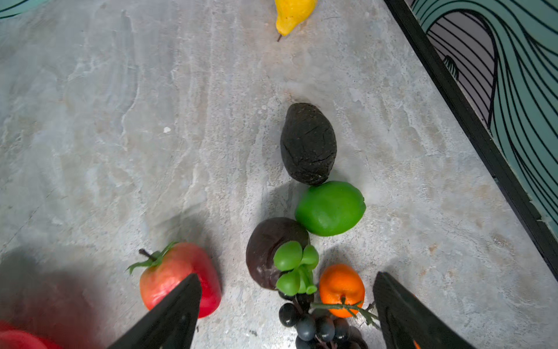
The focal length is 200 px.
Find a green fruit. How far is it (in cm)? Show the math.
Position in the image: (332, 207)
Edge pixels: (314, 233), (348, 183)
Apparent size = √((348 - 314)² + (233 - 183)²) = 60 px
Physical size ≈ 5.4 cm
Depth = focal length · physical size / apparent size = 200 · 5.4 / 60 = 18.0 cm
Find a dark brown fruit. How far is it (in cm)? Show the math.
Position in the image: (309, 144)
Edge pixels: (299, 181), (318, 108)
Apparent size = √((318 - 299)² + (181 - 108)²) = 75 px
Physical size ≈ 7.0 cm
Depth = focal length · physical size / apparent size = 200 · 7.0 / 75 = 18.7 cm
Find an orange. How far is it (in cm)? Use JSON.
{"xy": [341, 284], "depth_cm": 17.9}
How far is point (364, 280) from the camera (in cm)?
20.5
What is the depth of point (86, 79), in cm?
25.7
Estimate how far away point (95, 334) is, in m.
0.208
